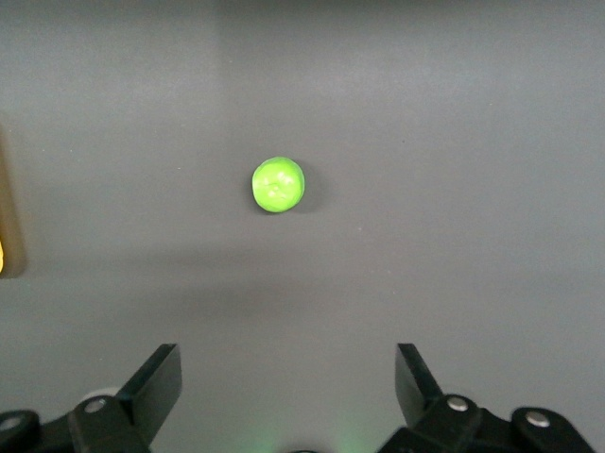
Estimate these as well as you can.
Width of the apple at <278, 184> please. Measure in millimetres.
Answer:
73 millimetres
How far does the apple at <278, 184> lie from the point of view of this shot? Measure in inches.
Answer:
19.4 inches
